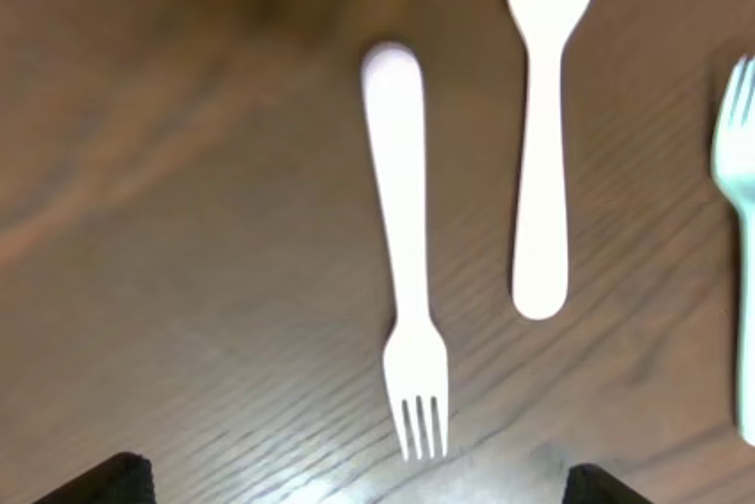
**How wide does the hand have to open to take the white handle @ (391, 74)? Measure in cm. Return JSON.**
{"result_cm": 1.8}

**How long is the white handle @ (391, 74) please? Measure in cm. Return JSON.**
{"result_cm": 10.5}

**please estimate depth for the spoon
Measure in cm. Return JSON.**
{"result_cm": 23.3}

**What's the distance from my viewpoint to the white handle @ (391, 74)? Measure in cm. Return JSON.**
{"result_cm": 21.9}

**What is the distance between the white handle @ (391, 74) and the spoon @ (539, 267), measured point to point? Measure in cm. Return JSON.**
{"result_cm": 9.6}

